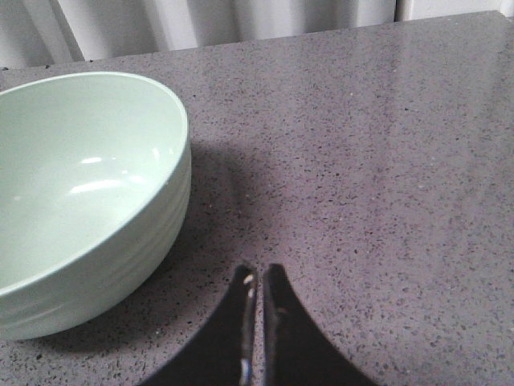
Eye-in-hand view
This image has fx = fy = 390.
* **the bowl near (95, 150) distance (gripper tips) (cm):** 25.3
